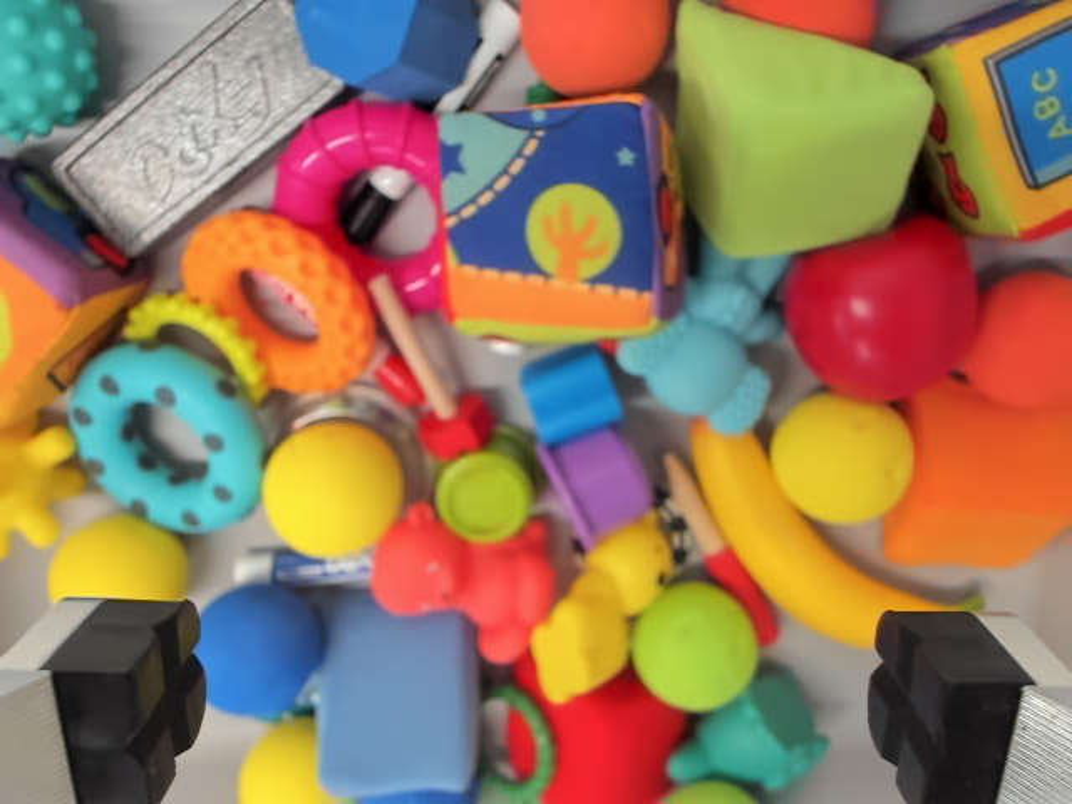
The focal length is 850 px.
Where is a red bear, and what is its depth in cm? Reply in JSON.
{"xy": [461, 578], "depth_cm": 40.5}
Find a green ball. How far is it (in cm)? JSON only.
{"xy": [694, 645], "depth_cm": 40.6}
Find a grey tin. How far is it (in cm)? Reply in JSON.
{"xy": [193, 121], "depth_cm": 36.6}
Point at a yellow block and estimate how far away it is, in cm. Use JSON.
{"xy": [1005, 118], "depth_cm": 31.6}
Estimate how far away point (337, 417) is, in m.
0.42
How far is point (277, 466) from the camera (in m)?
0.38
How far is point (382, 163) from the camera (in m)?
0.36
